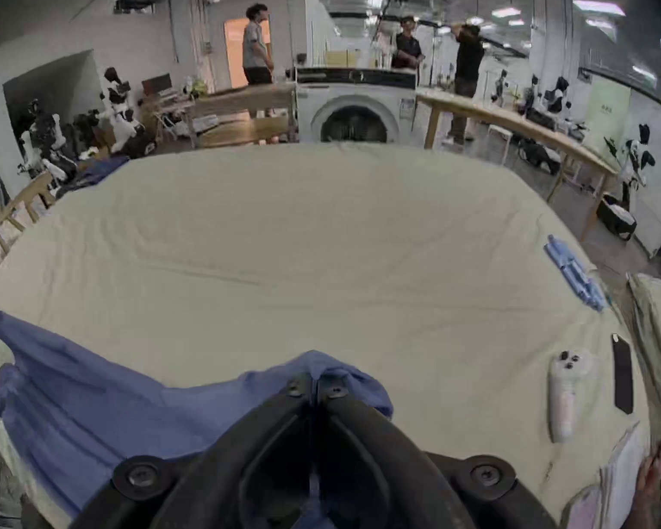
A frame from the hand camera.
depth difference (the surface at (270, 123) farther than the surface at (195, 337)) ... 1305 mm
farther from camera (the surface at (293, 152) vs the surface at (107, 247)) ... The surface at (293, 152)
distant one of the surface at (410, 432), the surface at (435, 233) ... The surface at (435, 233)
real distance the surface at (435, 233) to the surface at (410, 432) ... 338 mm
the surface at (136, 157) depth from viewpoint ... 2591 mm
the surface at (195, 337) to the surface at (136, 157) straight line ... 3884 mm
